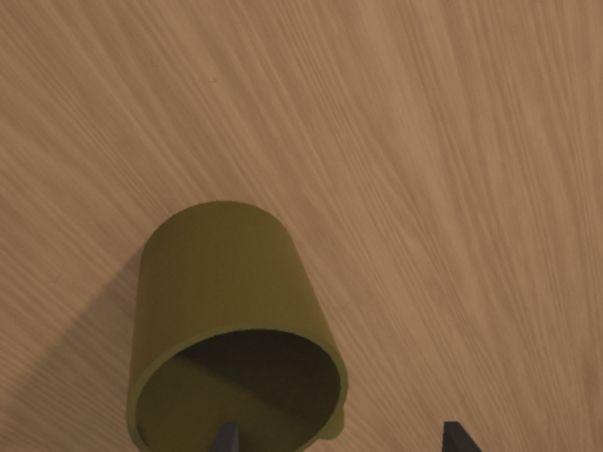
**depth of the mug at pixel 234,372
Use inches. Round it. Format: JSON**
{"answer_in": 9}

**is pixel 571,22 closer than 11 inches to the camera
Format: JSON**
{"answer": true}

**Find how much deeper pixel 544,167 is than pixel 320,371 in this image. Use inches. Round it. Format: JSON**
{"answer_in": 2}

**Which has the larger depth value, pixel 207,254 or pixel 366,213? Format: JSON**
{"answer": "pixel 366,213"}

**How far into the scene is pixel 238,133, counting from the camera in inches? Round it. Format: JSON**
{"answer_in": 8}

**From where this photo was taken, how far away is pixel 180,165 in inches? Round it. Format: JSON**
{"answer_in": 8}

